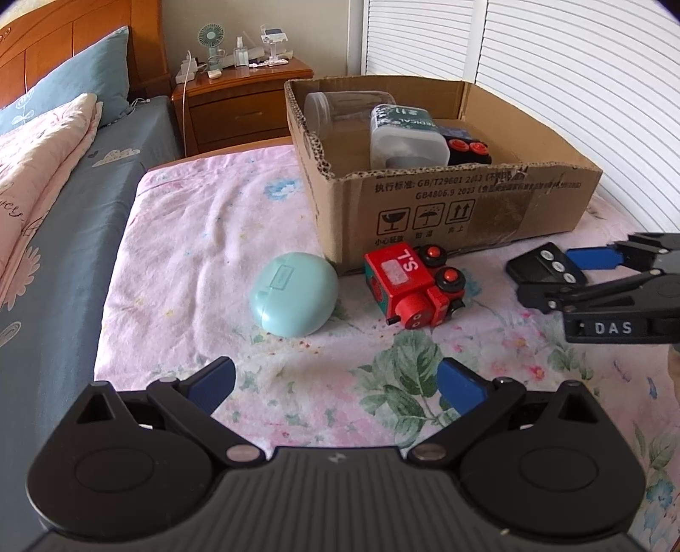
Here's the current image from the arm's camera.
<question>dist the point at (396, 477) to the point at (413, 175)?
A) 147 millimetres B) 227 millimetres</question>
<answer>A)</answer>
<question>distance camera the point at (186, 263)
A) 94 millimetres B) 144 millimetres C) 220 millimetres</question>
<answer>C)</answer>
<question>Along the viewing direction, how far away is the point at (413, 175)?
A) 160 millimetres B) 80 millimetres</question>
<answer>A)</answer>
